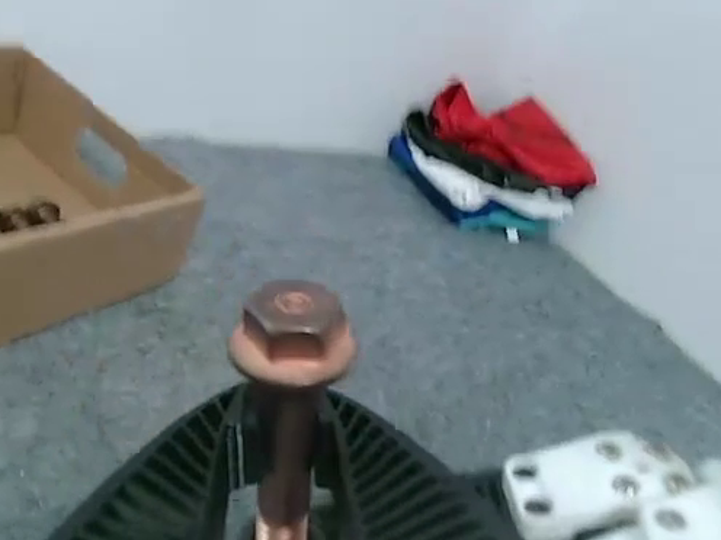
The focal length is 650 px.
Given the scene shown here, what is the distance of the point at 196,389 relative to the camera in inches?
13.91

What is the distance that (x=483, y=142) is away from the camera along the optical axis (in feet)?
2.332

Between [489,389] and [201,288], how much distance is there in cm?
21.6

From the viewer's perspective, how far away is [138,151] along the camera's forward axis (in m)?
0.409

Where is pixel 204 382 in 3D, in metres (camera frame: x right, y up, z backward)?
(-0.087, -0.063, -0.359)

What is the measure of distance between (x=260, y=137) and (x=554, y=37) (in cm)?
36.2

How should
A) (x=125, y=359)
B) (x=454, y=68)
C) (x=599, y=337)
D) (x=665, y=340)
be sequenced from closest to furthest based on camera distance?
(x=125, y=359), (x=599, y=337), (x=665, y=340), (x=454, y=68)

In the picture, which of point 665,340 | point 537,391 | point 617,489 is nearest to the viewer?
point 617,489

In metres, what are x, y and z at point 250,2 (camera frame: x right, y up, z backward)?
(-0.091, 0.222, -0.549)

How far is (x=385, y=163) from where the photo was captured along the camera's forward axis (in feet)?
2.449

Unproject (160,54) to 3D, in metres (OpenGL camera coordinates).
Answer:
(-0.161, 0.174, -0.529)

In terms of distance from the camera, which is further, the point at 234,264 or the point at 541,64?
the point at 541,64

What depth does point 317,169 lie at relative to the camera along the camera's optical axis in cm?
65.5

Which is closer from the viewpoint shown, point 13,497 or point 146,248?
point 13,497

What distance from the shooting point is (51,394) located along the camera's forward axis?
0.310 meters

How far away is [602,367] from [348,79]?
363mm

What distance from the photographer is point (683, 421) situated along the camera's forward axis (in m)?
0.559

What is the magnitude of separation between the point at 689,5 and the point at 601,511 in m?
0.649

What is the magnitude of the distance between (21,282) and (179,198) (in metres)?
0.099

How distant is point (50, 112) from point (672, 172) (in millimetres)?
573

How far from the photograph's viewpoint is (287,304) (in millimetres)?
105

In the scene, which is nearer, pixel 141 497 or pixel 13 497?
pixel 141 497

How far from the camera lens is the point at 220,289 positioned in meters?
0.432
